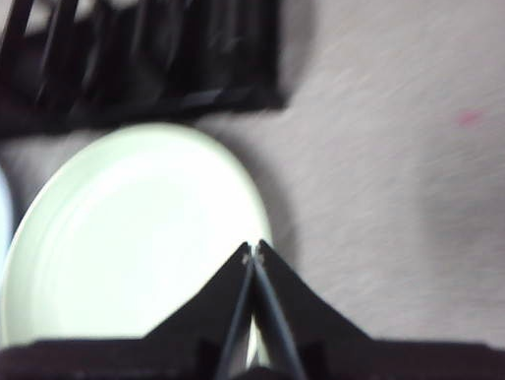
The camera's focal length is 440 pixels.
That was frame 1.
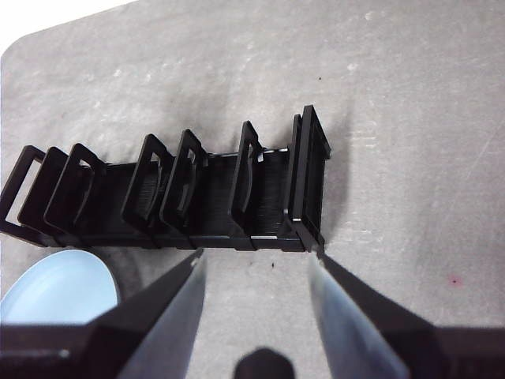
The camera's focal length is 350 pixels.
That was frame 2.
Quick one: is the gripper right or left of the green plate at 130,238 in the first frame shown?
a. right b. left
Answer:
a. right
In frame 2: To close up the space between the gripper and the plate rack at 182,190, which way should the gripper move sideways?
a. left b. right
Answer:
a. left
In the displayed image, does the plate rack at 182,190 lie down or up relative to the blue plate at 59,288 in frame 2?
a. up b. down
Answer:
a. up
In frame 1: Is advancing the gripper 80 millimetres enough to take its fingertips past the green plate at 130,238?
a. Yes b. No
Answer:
b. No
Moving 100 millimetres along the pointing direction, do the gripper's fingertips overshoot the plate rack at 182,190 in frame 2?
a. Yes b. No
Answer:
b. No
